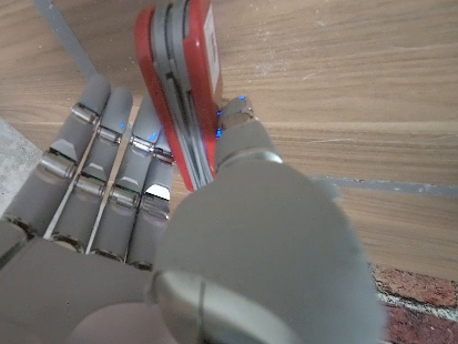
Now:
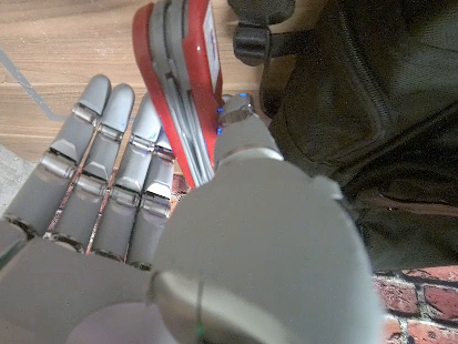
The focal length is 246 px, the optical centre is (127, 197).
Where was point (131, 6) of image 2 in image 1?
out of view
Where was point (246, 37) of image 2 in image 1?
out of view
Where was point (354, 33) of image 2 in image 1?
out of view
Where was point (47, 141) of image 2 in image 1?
hidden
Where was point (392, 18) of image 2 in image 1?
out of view
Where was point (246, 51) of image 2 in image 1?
out of view
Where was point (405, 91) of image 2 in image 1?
out of view
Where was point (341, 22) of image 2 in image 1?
out of view
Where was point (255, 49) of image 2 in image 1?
out of view
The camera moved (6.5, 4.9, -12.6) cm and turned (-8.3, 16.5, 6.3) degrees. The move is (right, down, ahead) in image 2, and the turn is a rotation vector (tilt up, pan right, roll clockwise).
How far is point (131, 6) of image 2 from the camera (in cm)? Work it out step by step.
Match in image 1: out of view, so can't triangulate
Depth by eye ≈ 24.1 cm
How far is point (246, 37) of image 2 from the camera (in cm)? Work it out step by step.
Match in image 1: out of view, so can't triangulate
Depth by eye ≈ 21.5 cm
